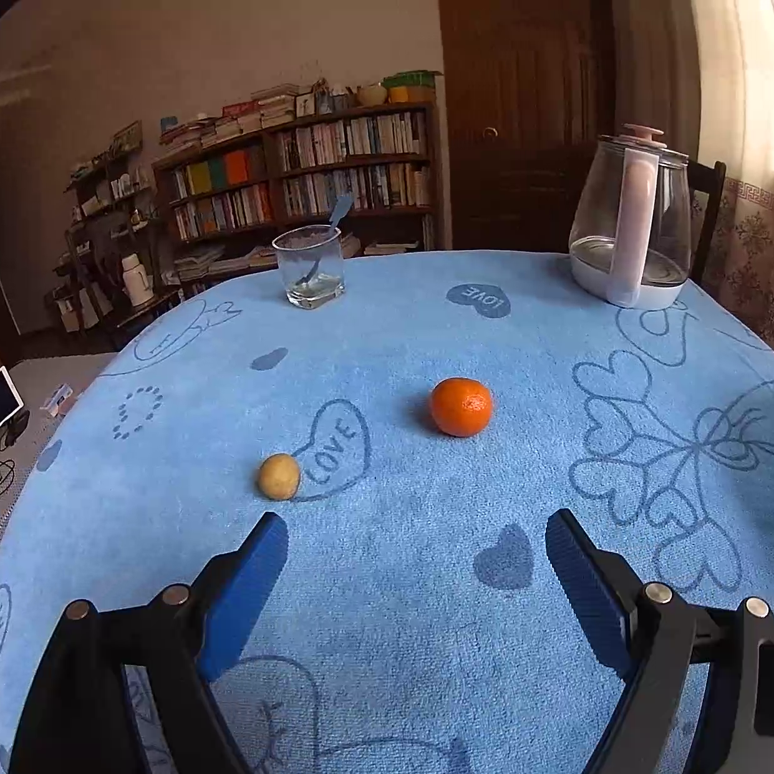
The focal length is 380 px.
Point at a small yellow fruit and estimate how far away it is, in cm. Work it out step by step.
Location: (280, 477)
Endpoints: (278, 453), (278, 501)
Apparent size = 501 - 453 = 48 px
Actual size: about 2.7 cm
Depth = focal length * actual size / apparent size = 380 * 2.7 / 48 = 21.4 cm
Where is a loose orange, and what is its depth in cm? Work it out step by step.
Location: (462, 406)
Endpoints: (428, 404), (492, 411)
Apparent size = sqrt((492 - 428)^2 + (411 - 404)^2) = 64 px
Actual size: about 3.9 cm
Depth = focal length * actual size / apparent size = 380 * 3.9 / 64 = 23.2 cm
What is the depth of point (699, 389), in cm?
25.5
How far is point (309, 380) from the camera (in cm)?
28.4
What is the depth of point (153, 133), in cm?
150.7
